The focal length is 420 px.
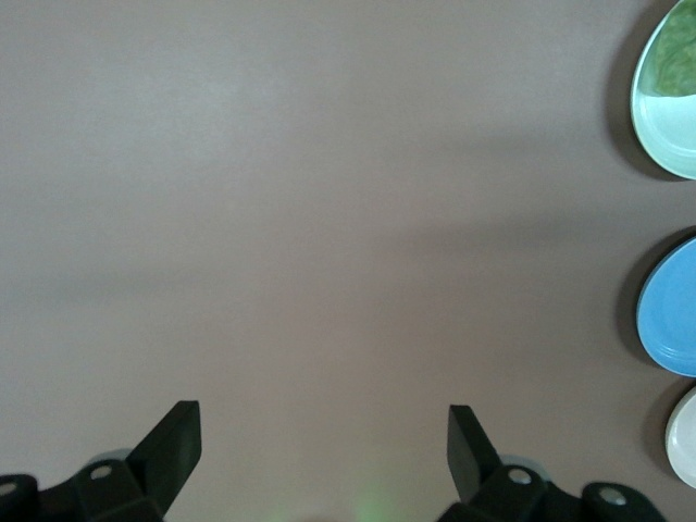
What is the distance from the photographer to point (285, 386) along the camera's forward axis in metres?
0.56

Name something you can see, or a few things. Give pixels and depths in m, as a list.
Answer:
- mint plate (673, 135): 0.449 m

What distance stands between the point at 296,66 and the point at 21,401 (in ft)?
1.86

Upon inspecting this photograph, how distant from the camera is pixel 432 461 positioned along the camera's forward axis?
59.5 cm

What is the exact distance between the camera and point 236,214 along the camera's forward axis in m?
0.48

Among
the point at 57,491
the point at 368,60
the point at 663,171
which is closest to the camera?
the point at 57,491

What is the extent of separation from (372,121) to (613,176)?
0.28 meters

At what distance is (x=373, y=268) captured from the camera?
1.652 ft

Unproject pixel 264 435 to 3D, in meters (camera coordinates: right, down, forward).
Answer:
(-0.120, 0.235, 0.581)

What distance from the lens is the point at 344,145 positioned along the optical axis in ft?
1.51

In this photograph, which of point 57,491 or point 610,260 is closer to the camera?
point 57,491

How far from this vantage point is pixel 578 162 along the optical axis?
1.530 ft

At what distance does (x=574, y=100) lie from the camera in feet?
1.47

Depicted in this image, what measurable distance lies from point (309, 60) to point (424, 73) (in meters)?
0.12

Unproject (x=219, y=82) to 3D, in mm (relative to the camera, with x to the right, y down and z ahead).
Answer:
(-139, -192, 439)

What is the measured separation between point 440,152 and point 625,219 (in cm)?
23.1

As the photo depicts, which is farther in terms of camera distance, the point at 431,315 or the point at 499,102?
the point at 431,315

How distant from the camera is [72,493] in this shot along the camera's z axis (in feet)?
0.33
